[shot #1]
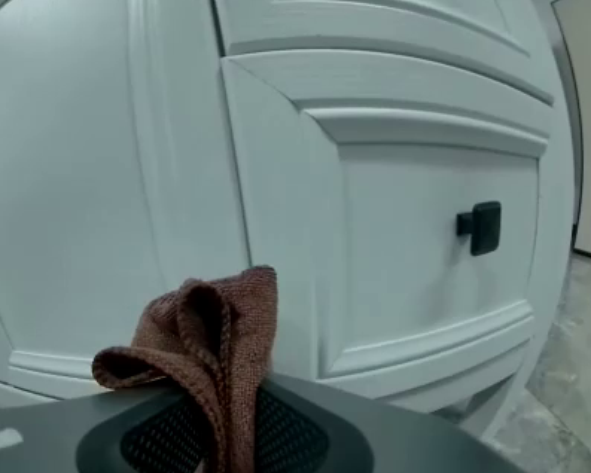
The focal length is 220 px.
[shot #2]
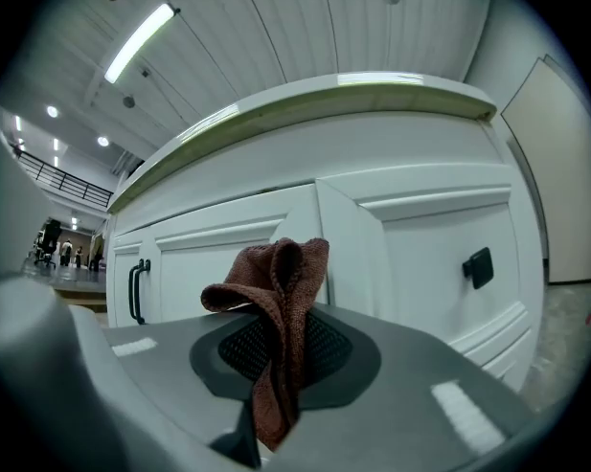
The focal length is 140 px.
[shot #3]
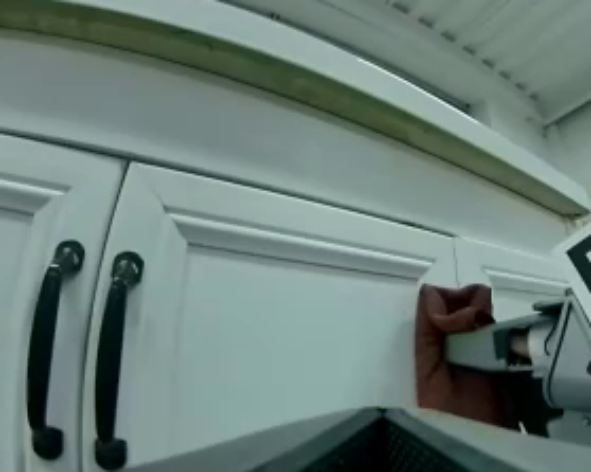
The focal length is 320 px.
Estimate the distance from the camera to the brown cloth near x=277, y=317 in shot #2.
About 8.3 centimeters.
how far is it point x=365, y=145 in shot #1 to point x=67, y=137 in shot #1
About 16.3 centimeters.
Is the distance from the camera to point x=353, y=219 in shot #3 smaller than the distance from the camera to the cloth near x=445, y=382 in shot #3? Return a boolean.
False
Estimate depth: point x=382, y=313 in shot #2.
About 10.1 centimeters.
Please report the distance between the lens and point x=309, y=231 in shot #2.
About 12.7 centimeters.
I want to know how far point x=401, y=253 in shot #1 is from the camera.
About 12.4 centimeters.
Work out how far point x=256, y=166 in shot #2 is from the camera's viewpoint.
About 15.7 centimeters.
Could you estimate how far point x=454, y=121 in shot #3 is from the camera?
About 30.7 centimeters.
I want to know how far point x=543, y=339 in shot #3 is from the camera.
About 13.9 centimeters.
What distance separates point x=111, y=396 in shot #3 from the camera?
About 15.0 centimeters.
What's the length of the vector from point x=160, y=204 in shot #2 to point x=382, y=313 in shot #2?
About 34.5 centimeters.
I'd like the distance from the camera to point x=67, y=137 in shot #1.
About 8.3 centimeters.
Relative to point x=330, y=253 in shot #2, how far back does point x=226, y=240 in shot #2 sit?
About 3.1 centimeters.
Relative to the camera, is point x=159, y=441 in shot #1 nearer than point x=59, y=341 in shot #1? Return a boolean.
True
